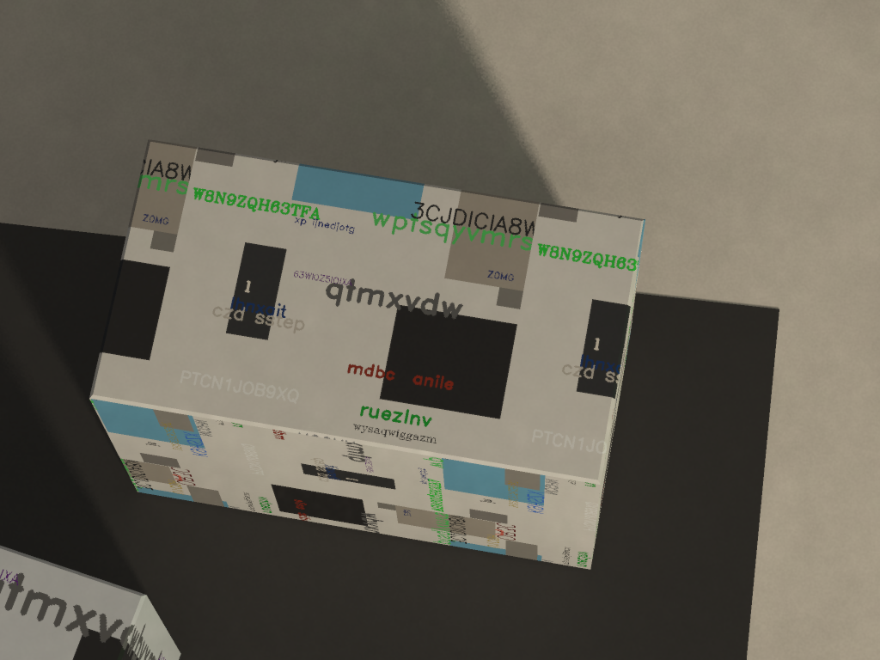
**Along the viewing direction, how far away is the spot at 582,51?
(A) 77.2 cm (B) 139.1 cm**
(A) 77.2 cm

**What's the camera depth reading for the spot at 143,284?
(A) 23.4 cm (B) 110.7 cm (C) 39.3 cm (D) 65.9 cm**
(D) 65.9 cm

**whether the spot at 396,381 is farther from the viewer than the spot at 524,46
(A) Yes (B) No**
(B) No

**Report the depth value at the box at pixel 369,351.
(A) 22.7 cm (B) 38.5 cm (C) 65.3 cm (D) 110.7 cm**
(C) 65.3 cm

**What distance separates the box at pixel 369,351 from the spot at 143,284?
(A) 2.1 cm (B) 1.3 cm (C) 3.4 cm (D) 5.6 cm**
(D) 5.6 cm

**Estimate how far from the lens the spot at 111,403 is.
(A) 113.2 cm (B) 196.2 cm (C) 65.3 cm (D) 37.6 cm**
(C) 65.3 cm

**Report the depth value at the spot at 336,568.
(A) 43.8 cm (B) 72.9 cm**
(B) 72.9 cm

